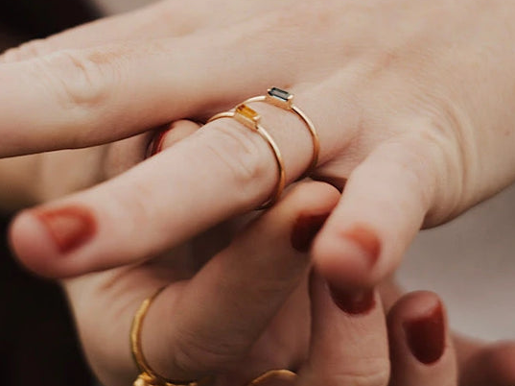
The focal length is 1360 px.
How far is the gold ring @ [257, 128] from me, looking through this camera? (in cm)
25 cm
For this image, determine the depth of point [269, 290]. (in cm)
25 cm
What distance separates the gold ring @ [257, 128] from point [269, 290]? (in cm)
3 cm
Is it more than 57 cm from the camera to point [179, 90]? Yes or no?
No
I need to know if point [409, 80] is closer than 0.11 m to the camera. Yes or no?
No
